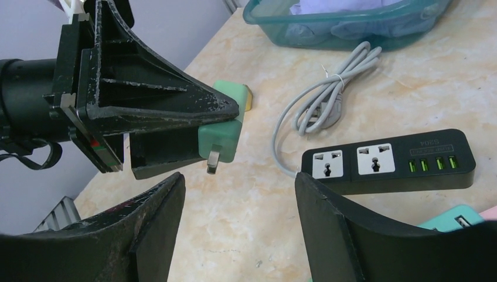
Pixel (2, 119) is 25.8 centimeters above the table.
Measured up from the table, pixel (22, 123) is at 25.1 centimeters.
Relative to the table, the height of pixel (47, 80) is 25.8 centimeters.
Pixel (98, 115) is 23.9 centimeters above the table.
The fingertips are 17.0 centimeters off the table.
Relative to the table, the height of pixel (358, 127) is 0.0 centimeters.
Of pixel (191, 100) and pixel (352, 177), pixel (191, 100) is higher.
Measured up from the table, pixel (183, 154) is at 16.6 centimeters.
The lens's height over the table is 28.0 centimeters.
